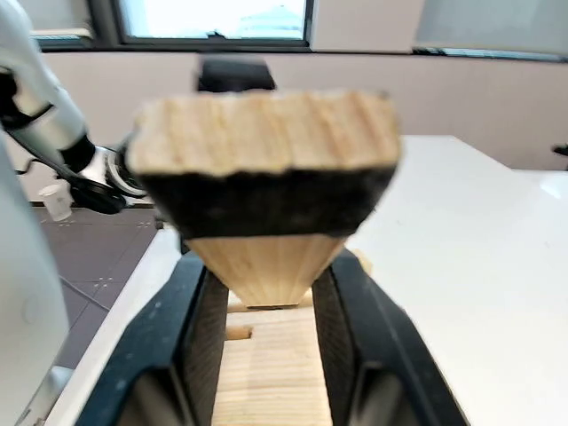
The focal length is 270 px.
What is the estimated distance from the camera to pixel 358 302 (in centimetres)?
6.3

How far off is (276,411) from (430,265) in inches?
10.99

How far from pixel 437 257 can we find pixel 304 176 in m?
0.412

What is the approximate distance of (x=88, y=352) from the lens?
27.0 centimetres

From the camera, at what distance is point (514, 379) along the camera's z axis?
247mm

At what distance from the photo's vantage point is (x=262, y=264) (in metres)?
0.061

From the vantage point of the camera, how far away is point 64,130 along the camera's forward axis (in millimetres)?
325

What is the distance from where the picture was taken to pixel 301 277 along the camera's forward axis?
2.65 inches

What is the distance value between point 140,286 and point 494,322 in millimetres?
418

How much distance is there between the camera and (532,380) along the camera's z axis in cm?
24.5

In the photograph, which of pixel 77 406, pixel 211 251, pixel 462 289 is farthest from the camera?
pixel 462 289

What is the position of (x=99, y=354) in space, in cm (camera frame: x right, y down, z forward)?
(-18.0, 12.7, 26.9)

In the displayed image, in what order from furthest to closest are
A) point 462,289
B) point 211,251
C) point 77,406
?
point 462,289, point 77,406, point 211,251

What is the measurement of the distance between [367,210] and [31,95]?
1.266 ft

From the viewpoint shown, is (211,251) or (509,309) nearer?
(211,251)

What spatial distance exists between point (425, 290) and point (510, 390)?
0.119 meters

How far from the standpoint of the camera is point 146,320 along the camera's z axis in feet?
0.198

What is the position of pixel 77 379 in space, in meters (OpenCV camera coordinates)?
(-0.190, 0.142, 0.250)

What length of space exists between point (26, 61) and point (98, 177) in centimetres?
14.6

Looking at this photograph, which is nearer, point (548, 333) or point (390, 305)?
point (390, 305)

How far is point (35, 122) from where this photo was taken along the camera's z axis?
29.6cm

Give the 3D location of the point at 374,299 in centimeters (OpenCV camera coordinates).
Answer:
(2.2, 1.7, 6.4)

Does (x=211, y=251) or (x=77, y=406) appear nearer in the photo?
(x=211, y=251)
